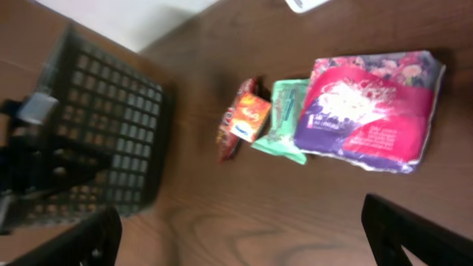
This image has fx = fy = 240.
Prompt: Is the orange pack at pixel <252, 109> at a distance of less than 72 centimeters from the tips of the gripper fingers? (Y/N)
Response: Y.

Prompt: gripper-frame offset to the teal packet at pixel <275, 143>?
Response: 5.6 centimeters to the right, 8.3 centimeters down, 22.8 centimeters forward.

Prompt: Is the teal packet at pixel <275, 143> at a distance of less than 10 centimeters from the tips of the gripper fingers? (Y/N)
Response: N.

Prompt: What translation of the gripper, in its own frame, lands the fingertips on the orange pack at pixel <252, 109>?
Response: 2.7 centimeters to the right, 5.7 centimeters down, 29.5 centimeters forward.

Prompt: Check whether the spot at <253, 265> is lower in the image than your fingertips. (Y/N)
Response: Y.

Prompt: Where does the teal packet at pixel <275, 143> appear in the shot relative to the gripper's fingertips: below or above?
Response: Above.

